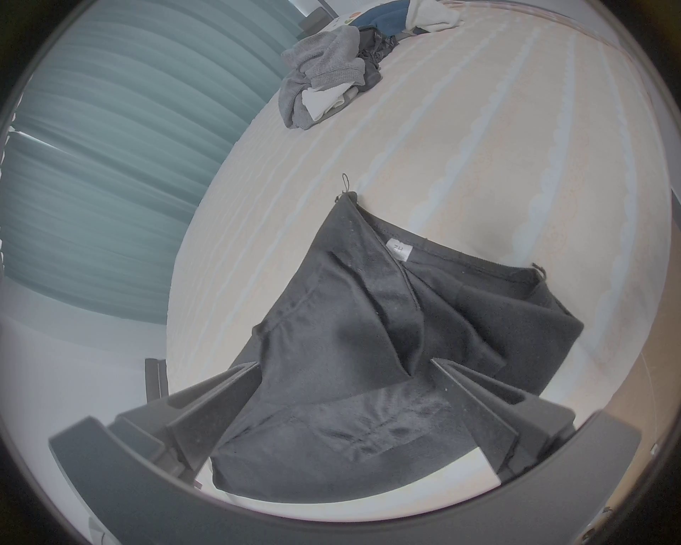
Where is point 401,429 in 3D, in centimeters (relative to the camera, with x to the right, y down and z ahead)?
(3.9, 10.1, 9.2)

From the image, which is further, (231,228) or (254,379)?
(231,228)

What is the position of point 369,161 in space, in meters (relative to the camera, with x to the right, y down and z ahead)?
(0.034, -0.124, 0.188)

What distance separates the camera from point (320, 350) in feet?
0.483

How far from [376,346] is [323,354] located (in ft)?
0.161

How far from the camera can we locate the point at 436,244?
12.5 centimetres

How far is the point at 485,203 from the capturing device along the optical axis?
0.112 meters

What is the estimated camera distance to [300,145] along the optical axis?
29.8cm

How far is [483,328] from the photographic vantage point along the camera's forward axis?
0.085 m

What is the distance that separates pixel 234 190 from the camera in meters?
0.473

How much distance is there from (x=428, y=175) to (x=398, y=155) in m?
0.045

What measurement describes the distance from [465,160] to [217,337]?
44.9 cm

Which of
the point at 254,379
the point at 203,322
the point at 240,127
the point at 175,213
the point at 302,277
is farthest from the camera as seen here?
the point at 175,213

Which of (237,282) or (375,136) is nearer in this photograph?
(375,136)

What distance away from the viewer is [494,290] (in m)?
0.092

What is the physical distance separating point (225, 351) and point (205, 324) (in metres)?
0.142

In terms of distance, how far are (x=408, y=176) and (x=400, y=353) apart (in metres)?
0.152

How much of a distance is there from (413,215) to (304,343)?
0.149 meters

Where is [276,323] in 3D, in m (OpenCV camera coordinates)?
(-0.071, 0.058, 0.199)

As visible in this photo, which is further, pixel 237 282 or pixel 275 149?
pixel 275 149

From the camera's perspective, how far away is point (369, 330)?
12.5 centimetres

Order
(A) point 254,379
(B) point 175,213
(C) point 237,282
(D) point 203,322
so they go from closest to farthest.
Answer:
1. (A) point 254,379
2. (C) point 237,282
3. (D) point 203,322
4. (B) point 175,213

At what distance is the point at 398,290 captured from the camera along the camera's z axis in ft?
0.408
